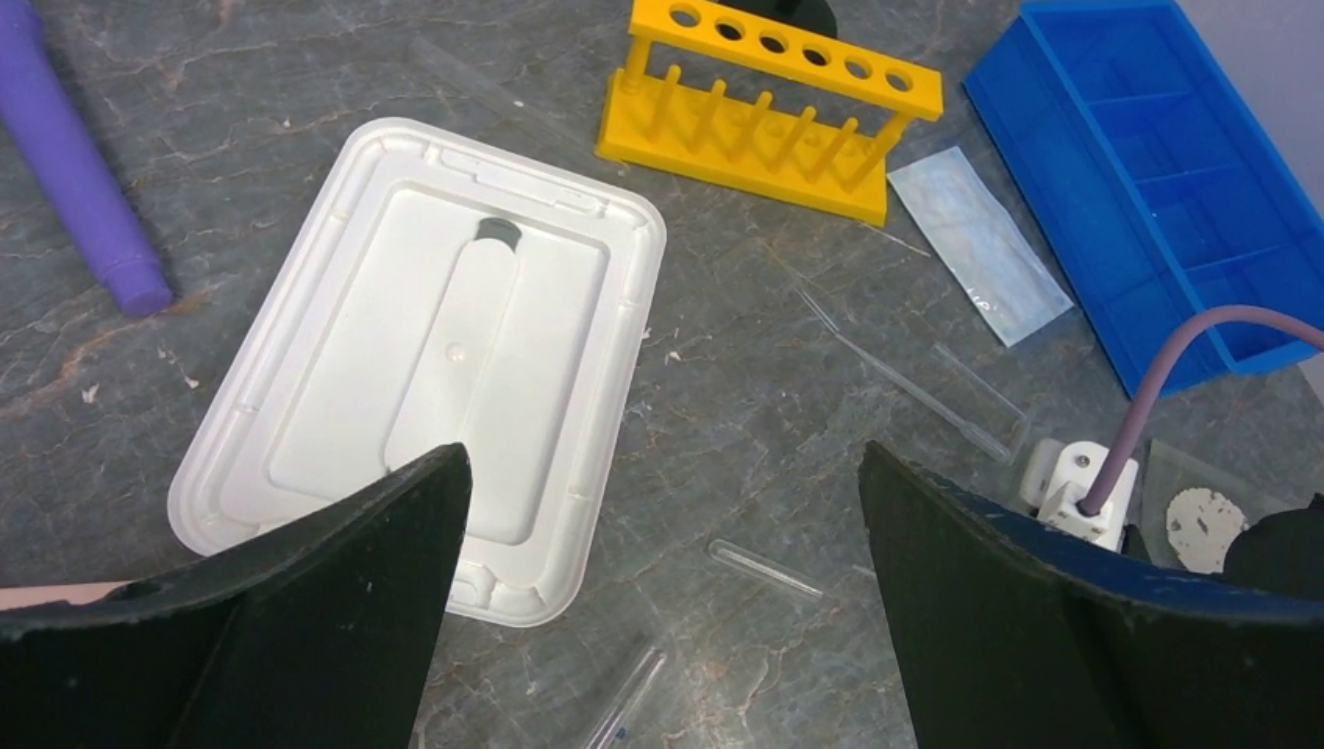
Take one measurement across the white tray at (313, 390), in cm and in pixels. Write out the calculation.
Actual span ≈ 22.3 cm
Edges: (253, 324), (622, 419)
Span in pixels = √((622 - 253)² + (419 - 324)²) = 381 px
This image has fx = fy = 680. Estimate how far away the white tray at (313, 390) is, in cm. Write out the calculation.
Distance = focal length · actual span / span in pixels = 680 · 22.3 / 381 = 39.8 cm
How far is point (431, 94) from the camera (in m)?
0.483
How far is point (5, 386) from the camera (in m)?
0.355
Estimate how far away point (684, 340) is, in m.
0.465
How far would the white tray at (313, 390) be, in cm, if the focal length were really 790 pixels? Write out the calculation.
Distance = focal length · actual span / span in pixels = 790 · 22.3 / 381 = 46.2 cm
